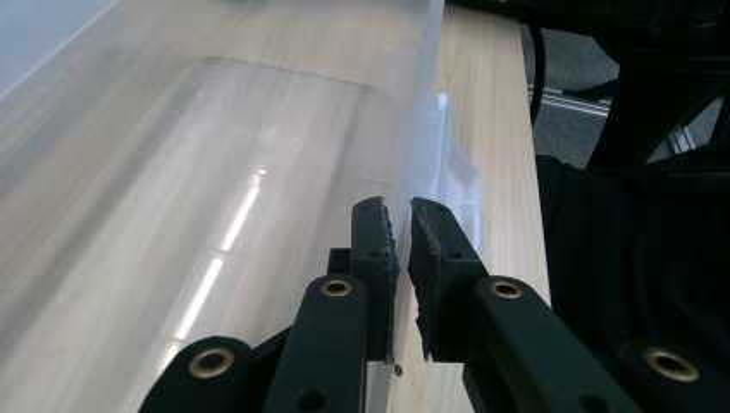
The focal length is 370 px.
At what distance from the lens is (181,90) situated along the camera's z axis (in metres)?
0.276

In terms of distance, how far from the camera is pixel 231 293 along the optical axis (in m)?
0.194

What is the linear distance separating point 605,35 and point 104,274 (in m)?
0.440

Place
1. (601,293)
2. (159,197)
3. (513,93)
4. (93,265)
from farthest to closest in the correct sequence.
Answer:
(513,93), (601,293), (159,197), (93,265)

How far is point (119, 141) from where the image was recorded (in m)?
0.244

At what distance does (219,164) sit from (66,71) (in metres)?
0.153

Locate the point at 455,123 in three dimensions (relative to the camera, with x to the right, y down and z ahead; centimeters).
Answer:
(6.9, -6.2, 28.0)

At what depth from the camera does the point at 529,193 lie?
249 mm

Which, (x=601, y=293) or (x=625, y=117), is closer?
(x=601, y=293)

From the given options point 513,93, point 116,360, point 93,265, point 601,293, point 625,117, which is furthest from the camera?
point 625,117

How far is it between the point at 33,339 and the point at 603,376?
0.228 meters

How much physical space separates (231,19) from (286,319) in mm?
277

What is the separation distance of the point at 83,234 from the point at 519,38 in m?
0.381

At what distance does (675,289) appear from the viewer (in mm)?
258

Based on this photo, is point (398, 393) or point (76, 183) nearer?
point (398, 393)

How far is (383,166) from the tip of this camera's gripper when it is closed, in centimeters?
14.1

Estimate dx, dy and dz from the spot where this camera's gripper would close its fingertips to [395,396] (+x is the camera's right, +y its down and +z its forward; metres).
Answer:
(0.004, 0.083, 0.061)

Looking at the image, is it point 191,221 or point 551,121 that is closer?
point 191,221

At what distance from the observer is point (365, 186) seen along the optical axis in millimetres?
240

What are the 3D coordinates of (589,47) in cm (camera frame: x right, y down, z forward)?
(89.4, -62.6, 146.2)

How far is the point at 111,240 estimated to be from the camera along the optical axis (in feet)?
0.672

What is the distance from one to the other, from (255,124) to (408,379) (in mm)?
190

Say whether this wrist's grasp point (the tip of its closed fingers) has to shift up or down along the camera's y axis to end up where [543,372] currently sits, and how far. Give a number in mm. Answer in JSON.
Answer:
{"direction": "down", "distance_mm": 17}

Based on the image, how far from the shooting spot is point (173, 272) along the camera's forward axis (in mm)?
198

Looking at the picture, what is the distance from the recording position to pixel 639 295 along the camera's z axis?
0.265 meters

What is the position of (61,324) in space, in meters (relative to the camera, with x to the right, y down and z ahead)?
(-0.146, 0.057, 0.178)

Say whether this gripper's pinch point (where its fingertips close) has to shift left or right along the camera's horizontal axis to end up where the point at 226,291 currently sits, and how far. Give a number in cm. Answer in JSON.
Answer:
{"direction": "left", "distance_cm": 8.2}
